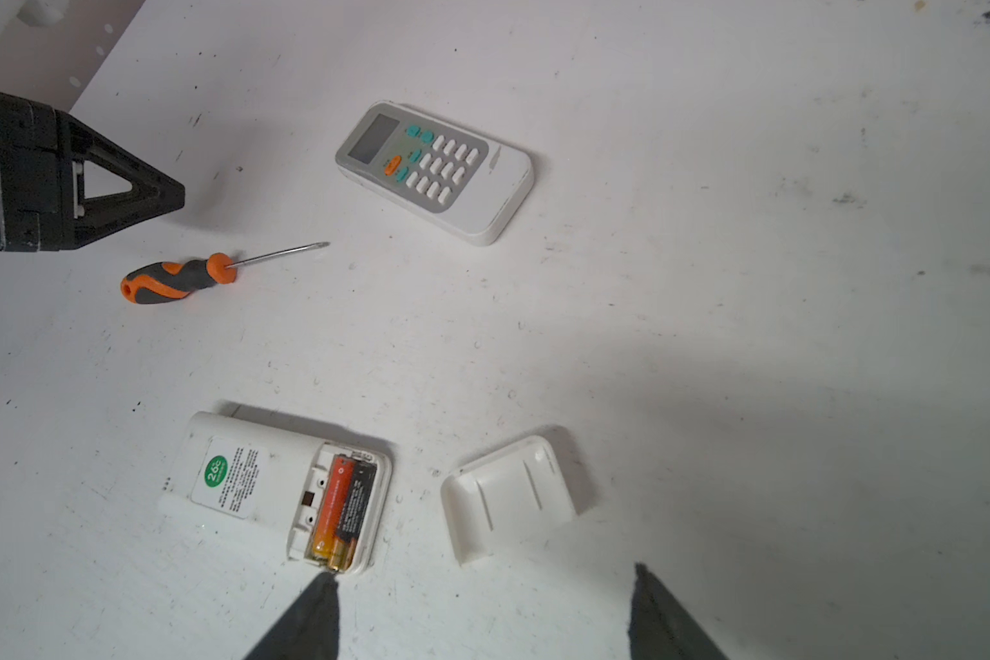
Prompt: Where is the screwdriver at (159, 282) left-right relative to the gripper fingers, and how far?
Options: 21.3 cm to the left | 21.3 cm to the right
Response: 21.3 cm to the left

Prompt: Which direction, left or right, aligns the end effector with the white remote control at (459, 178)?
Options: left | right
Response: left

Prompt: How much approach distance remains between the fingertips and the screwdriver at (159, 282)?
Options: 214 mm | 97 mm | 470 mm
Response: 214 mm

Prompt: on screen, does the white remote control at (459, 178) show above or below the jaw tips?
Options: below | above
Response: above

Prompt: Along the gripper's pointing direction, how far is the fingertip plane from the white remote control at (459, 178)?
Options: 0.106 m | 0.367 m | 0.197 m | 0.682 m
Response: 0.197 m

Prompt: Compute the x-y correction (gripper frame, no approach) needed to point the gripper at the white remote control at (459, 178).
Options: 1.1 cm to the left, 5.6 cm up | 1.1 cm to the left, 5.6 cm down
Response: 1.1 cm to the left, 5.6 cm up

